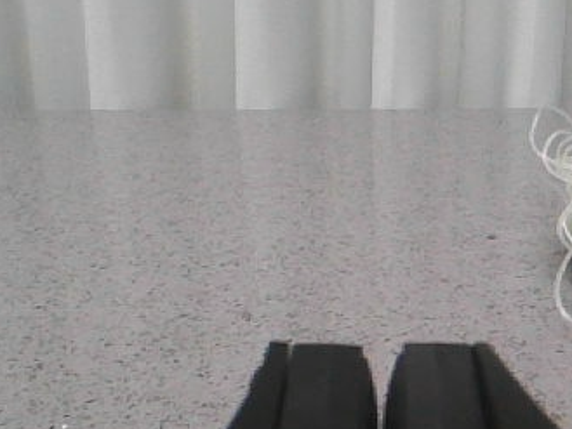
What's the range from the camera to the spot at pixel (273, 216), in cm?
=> 51.4
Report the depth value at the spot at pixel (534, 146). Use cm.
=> 63.8
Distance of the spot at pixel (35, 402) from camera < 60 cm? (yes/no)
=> yes
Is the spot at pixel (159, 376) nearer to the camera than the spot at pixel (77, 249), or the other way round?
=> spot at pixel (159, 376)
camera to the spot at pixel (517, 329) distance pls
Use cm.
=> 36.1
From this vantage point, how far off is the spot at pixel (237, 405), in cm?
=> 31.7
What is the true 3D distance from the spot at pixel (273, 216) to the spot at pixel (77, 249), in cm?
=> 11.2
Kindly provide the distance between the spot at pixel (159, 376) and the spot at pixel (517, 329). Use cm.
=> 15.0
